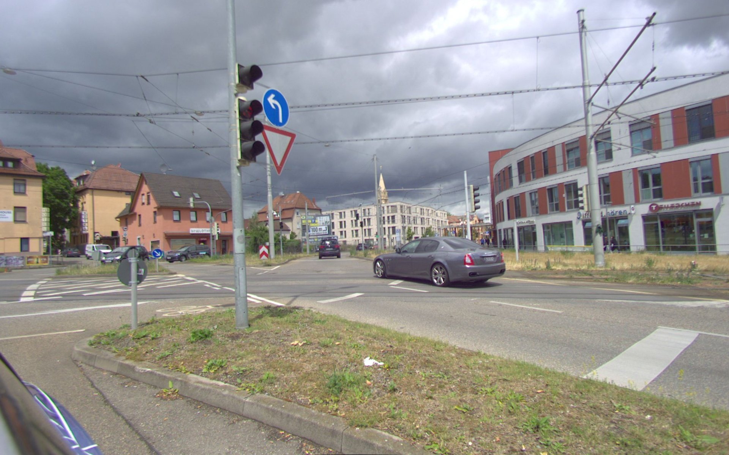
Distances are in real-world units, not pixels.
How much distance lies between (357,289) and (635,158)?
32214mm

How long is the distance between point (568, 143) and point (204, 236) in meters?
43.1

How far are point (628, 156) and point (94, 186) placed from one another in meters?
72.9

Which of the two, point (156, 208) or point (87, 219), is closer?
point (156, 208)

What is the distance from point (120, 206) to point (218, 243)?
2648cm

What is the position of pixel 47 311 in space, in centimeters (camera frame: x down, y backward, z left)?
(187, -853, 701)

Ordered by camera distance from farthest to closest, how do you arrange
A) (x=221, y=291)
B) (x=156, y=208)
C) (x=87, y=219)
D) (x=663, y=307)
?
(x=87, y=219)
(x=156, y=208)
(x=221, y=291)
(x=663, y=307)

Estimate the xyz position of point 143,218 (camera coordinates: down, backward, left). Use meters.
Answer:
(-0.98, -48.98, 27.88)

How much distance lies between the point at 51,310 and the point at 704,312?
13.8 meters

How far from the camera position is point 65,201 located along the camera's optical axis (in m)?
59.4

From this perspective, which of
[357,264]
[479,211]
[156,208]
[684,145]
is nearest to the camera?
[479,211]

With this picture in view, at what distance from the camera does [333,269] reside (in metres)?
20.7

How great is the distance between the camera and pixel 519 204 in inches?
1846

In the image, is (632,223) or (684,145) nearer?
(684,145)

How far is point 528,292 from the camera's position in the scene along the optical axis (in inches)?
388

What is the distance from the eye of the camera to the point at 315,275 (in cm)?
1728

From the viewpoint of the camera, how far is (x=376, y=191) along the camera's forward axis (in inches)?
1578

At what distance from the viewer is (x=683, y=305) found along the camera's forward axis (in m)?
7.92

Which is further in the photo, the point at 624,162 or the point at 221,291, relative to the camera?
the point at 624,162

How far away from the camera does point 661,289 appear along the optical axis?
1013cm

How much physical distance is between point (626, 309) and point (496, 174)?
50388 mm

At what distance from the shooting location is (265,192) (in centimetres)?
2812

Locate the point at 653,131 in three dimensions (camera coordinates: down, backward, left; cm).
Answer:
(-757, -3092, -2405)
